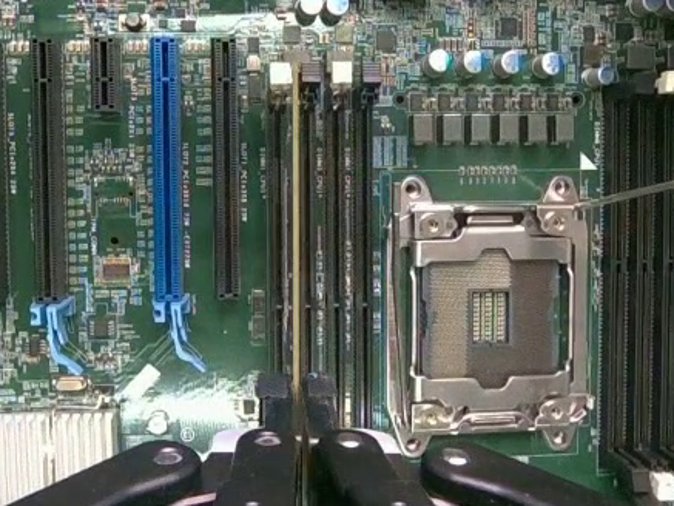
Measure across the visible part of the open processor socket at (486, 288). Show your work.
True size ≈ 8.3 cm
Endpoints: (484, 203), (490, 430)
Apparent size = √((490 − 484)² + (430 − 203)²) = 227 px
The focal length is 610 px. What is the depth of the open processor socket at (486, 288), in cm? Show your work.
Distance = focal length × true size / apparent size = 610 × 8.3 / 227 = 22.3 cm
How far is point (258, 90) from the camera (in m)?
0.215
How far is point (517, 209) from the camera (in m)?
0.219
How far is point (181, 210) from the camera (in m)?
0.214
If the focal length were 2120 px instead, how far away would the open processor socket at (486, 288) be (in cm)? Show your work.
Distance = focal length × true size / apparent size = 2120 × 8.3 / 227 = 77.5 cm
